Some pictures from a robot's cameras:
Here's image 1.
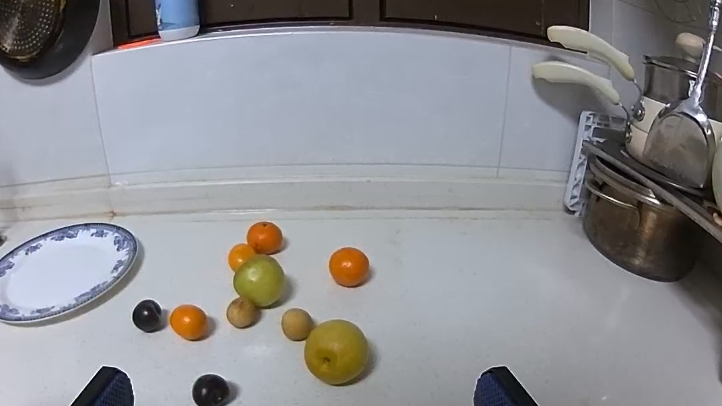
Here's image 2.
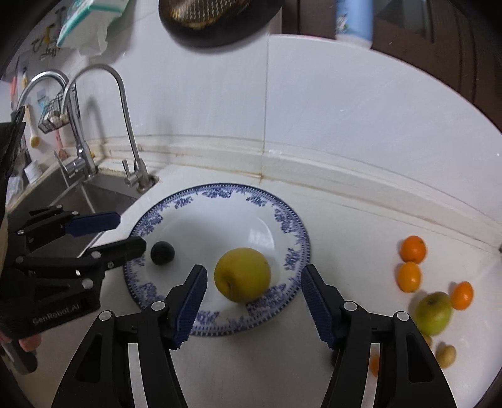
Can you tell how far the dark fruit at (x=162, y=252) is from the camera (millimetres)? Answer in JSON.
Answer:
{"answer_mm": 186}
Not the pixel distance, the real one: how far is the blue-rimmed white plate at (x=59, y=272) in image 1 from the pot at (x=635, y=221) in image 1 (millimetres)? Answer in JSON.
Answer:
{"answer_mm": 714}
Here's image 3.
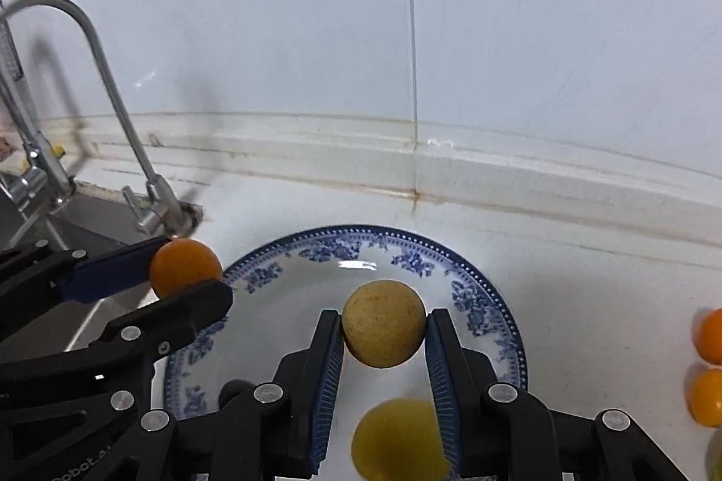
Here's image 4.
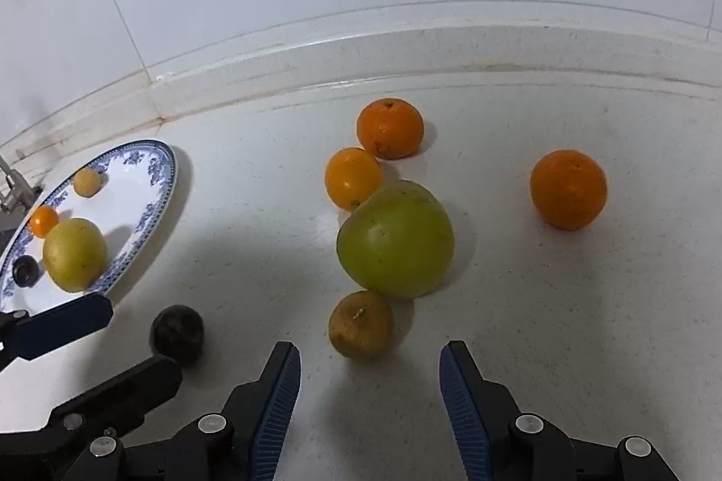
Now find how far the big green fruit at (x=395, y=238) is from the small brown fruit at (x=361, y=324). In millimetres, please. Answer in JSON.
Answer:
{"answer_mm": 35}
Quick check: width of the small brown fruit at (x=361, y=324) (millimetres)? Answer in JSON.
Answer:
{"answer_mm": 26}
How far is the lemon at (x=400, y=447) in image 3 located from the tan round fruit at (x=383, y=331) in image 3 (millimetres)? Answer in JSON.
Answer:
{"answer_mm": 76}
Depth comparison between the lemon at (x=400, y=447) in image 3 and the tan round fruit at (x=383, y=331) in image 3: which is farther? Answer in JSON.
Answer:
{"answer": "lemon"}
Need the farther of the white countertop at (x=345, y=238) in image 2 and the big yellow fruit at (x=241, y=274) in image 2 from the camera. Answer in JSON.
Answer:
{"answer": "white countertop"}
